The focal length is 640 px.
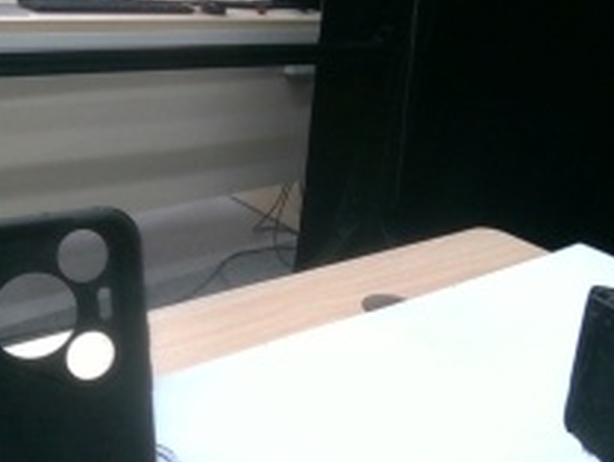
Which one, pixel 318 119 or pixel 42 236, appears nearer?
pixel 42 236

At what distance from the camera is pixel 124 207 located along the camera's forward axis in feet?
5.461

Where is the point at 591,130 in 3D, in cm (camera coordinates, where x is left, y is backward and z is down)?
(-49.8, -123.8, -17.5)

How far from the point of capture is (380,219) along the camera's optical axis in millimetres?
1694

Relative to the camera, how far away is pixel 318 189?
156.3 cm

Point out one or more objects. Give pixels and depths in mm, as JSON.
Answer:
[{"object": "phone case", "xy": [39, 422], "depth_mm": 196}]

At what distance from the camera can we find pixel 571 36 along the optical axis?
1259mm

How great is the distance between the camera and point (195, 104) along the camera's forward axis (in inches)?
66.61

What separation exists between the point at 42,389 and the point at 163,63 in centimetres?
100.9

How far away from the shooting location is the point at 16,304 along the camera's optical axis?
1578 millimetres

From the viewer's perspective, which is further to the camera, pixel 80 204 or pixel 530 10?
pixel 80 204

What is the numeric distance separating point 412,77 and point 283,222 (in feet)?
3.017

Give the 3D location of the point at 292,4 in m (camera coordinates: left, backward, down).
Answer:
(0.054, -2.023, -0.696)

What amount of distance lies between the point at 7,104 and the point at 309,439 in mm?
1267

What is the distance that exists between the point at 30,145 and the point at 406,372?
125.5 centimetres

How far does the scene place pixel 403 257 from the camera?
0.642 meters

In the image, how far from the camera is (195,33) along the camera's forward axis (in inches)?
57.95

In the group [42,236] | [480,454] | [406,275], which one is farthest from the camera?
[406,275]
